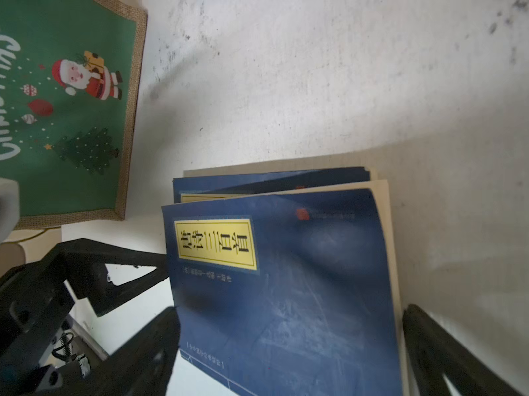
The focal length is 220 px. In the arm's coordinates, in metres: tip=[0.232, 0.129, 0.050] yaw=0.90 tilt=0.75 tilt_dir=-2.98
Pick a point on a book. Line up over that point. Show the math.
Book: at (284, 271)
Going straight down, the gripper lands at: (314, 298)
Offset right in the image ≈ -0.018 m
Offset up in the image ≈ 0.011 m
Image right, in the arm's axes = (cos(yaw), sin(yaw)) = (cos(0.90), sin(0.90)) = (0.622, 0.783)
Image up, in the arm's axes = (-sin(yaw), cos(yaw)) = (-0.783, 0.622)
Move = offset right × image right + offset up × image up = -0.018 × (0.622, 0.783) + 0.011 × (-0.783, 0.622) = (-0.020, -0.007) m
New position = tip + move = (0.232, 0.129) + (-0.020, -0.007) = (0.212, 0.122) m
Length of the move = √((-0.020)² + (-0.007)²) = 0.021 m
Lined up before the move (within 0.02 m)? 0.021 ≥ 0.02, so no
